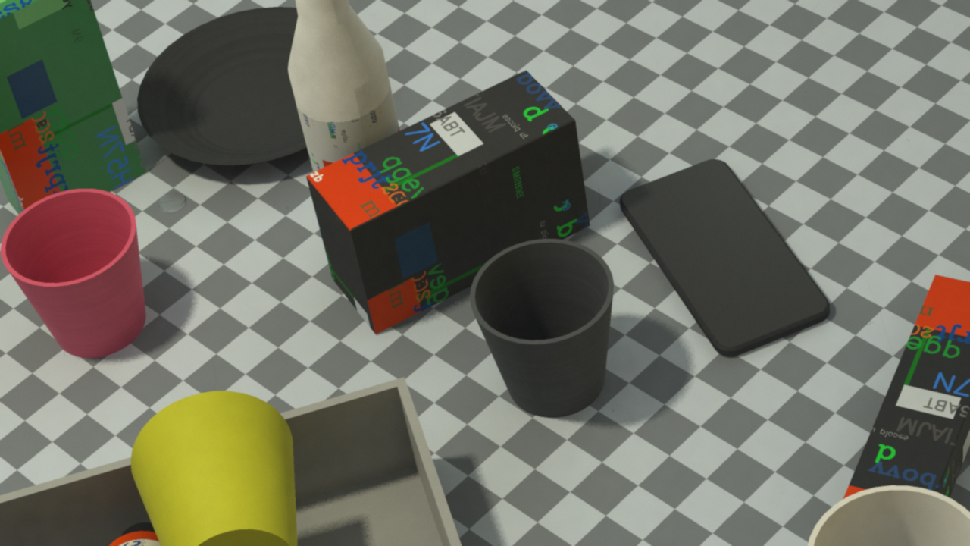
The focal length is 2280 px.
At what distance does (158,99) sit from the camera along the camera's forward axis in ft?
5.232

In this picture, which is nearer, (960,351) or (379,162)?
(960,351)

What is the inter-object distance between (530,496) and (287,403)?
0.569 ft

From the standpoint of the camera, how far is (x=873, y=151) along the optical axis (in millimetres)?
1491

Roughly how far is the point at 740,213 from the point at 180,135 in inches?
15.58

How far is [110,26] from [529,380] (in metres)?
0.524

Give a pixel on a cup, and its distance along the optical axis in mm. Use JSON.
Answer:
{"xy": [546, 309], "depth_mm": 1388}

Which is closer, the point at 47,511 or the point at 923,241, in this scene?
the point at 47,511

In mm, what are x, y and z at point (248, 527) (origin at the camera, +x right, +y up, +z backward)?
(-122, -131, -1180)

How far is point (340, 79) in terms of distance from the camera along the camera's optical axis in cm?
138.4

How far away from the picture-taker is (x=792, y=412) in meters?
1.346

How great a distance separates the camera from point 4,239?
4.667ft

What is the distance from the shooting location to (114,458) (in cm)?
139.1

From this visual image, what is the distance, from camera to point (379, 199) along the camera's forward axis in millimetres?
1383

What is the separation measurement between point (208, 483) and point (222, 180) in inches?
15.56

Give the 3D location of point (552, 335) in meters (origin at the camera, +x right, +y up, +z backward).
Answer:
(0.042, -0.038, -1.400)

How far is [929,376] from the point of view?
4.273 feet

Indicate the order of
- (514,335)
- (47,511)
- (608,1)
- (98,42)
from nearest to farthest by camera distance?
1. (47,511)
2. (514,335)
3. (98,42)
4. (608,1)

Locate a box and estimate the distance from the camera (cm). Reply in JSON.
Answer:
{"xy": [449, 199], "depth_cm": 139.5}
